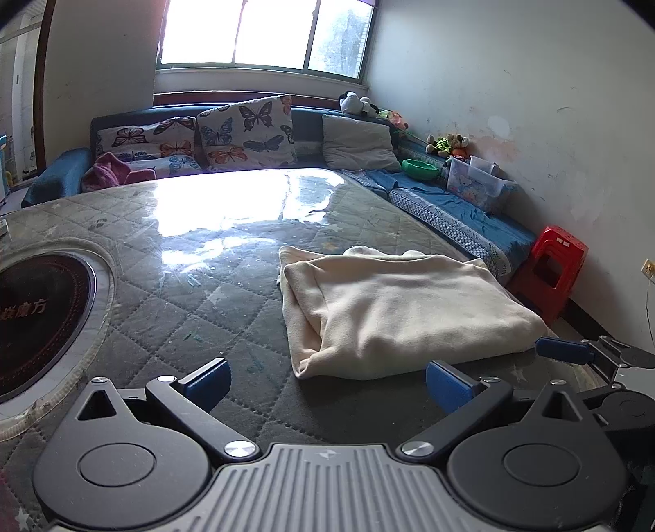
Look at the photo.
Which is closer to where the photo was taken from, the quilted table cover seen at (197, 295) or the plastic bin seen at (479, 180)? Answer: quilted table cover
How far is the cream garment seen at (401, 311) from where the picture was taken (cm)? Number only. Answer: 27.0
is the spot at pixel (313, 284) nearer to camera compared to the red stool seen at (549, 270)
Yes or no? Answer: yes
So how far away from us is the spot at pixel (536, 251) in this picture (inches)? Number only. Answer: 55.6
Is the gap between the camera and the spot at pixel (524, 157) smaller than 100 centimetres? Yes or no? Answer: no
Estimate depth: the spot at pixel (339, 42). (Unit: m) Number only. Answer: 2.333
